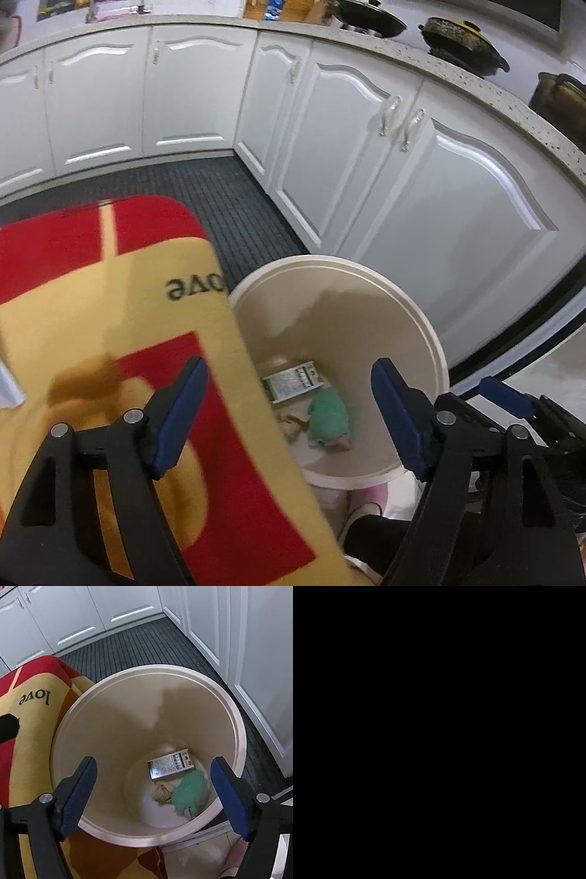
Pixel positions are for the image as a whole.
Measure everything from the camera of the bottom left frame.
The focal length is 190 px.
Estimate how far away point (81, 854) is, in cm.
17.7
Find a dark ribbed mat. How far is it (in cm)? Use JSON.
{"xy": [142, 646], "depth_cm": 116.9}
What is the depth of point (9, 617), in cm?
97.8
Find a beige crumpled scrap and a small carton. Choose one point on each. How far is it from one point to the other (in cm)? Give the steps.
Beige crumpled scrap: at (160, 796), depth ≈ 40.2 cm
Small carton: at (170, 763), depth ≈ 43.4 cm
Offset across the image ≈ 7.4 cm
Depth offset = 43.4 - 40.2 = 3.2 cm
Straight-line distance = √(offset across the image² + depth offset²) = √(7.4² + 3.2²) = 8.1 cm
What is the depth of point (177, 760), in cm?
43.5
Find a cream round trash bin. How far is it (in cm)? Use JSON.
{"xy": [237, 726], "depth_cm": 20.9}
